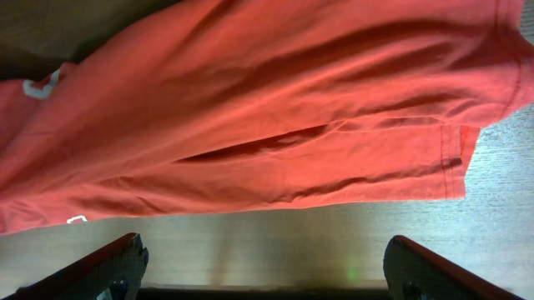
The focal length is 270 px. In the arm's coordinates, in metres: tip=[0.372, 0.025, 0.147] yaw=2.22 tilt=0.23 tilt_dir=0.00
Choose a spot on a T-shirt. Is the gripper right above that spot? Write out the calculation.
T-shirt: at (259, 104)
Where the gripper would land: (291, 89)
Error right in the image ≈ -0.025 m
Error up in the image ≈ -0.013 m
Image right, in the arm's axes = (cos(yaw), sin(yaw)) = (cos(2.22), sin(2.22)) = (-0.605, 0.797)
Image up, in the arm's axes = (-sin(yaw), cos(yaw)) = (-0.797, -0.605)
Move = error right × image right + error up × image up = -0.025 × (-0.605, 0.797) + (-0.013) × (-0.797, -0.605) = (0.025, -0.012) m
Target = tip + move = (0.372, 0.025) + (0.025, -0.012) = (0.397, 0.013) m
Length of the move = √(0.025² + (-0.012)²) = 0.028 m
Lined up (within 0.02 m)? 0.028 ≥ 0.02, so no
